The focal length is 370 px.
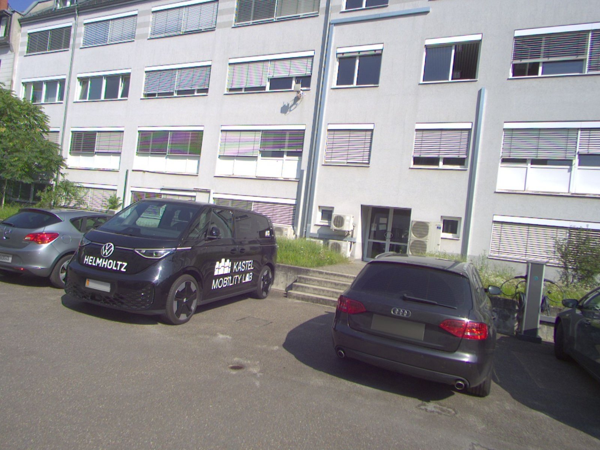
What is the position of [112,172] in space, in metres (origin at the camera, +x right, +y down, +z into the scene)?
(-10.18, -2.72, 19.67)

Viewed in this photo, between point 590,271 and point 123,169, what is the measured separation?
19.6 meters

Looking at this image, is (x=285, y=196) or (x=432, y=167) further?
(x=285, y=196)

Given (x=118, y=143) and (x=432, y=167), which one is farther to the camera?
(x=118, y=143)

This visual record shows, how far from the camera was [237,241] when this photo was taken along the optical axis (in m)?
6.98

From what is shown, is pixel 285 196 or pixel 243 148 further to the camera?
pixel 243 148

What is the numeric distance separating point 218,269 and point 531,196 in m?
11.1

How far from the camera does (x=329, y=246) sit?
1449cm

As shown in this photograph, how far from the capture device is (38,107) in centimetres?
1914

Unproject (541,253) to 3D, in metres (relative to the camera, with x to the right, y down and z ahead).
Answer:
(7.86, 0.90, 12.44)

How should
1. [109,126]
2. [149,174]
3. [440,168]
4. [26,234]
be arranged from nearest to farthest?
[26,234] < [440,168] < [149,174] < [109,126]

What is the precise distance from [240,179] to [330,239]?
198 inches

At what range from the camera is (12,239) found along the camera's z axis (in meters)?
6.40

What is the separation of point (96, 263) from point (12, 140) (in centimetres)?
1722

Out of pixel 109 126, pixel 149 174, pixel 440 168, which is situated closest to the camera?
pixel 440 168

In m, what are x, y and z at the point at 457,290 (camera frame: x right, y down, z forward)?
(1.64, 0.66, 3.93)

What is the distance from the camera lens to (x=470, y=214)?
13145 mm

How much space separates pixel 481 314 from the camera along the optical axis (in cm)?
372

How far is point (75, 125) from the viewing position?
21.1 m

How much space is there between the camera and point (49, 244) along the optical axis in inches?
253

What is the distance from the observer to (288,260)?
10.2m

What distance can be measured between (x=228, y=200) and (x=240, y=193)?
80 cm

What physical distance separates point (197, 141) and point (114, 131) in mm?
4511
